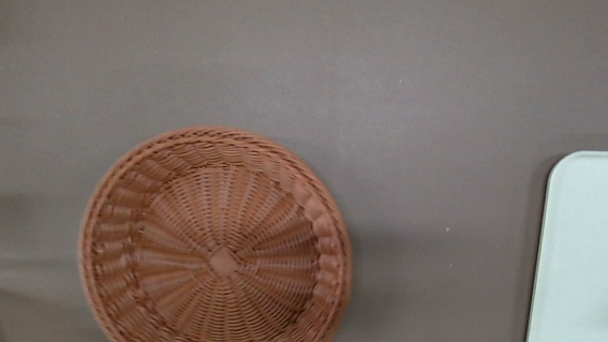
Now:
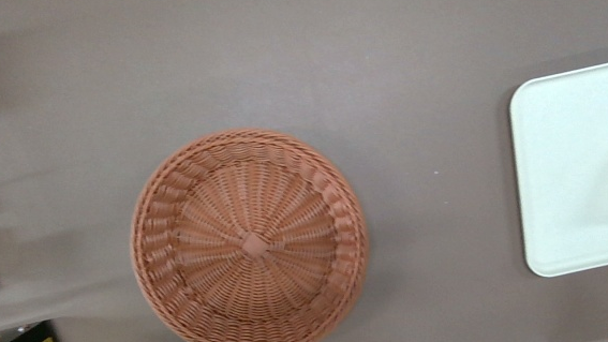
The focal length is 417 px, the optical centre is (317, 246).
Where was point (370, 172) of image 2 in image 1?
[373, 211]
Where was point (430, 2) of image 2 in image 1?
[487, 36]
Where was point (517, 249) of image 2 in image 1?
[518, 335]
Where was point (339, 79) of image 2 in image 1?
[363, 99]
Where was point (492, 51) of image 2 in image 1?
[545, 109]
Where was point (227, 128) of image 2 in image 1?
[224, 123]
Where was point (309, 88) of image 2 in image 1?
[326, 100]
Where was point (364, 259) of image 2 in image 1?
[341, 310]
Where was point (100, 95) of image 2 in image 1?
[88, 52]
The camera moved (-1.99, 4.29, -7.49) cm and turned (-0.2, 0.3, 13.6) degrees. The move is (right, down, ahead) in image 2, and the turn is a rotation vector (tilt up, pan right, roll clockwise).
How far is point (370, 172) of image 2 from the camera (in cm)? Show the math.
Same point in image 1: (373, 211)
Lens distortion: small
Without the rotation = (373, 211) rotated by (0.2, -0.3, -13.6) degrees = (361, 198)
Shift in y = 198 - 172 = 26 px
Pixels from centre = 198 - 246 = -48 px
Depth = (focal length × move down - pixels from centre × move ahead) / shift = (417 × 4.29 - (-48) × (-7.49)) / 26 = (1788.93 - 359.52) / 26 = 1429.41 / 26 = 55.0 cm
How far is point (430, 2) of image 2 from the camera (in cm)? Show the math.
Same point in image 1: (487, 36)
Lens distortion: small
Without the rotation = (487, 36) rotated by (0.2, -0.3, -13.6) degrees = (431, 1)
Shift in x = 431 - 430 = 1 px, too small to triangulate
Depth by eye ≈ 50.6 cm
